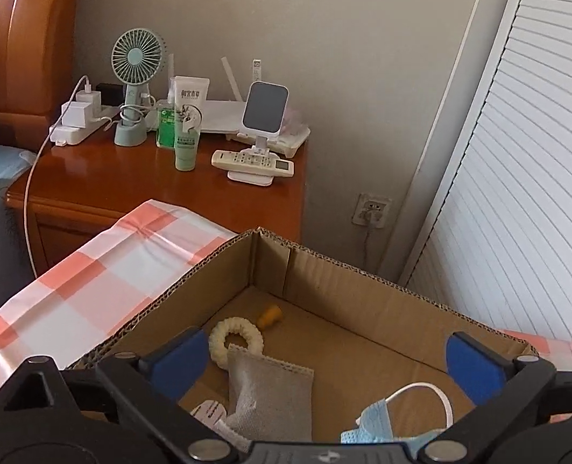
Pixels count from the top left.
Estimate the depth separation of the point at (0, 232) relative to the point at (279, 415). 31.7 cm.
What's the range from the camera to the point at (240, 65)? 81.1 cm.
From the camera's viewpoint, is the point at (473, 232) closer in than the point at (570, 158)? No.
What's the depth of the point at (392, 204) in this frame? 98.3 cm.
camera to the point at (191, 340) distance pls 12.2 cm.
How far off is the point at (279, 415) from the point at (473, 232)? 62.0 cm.
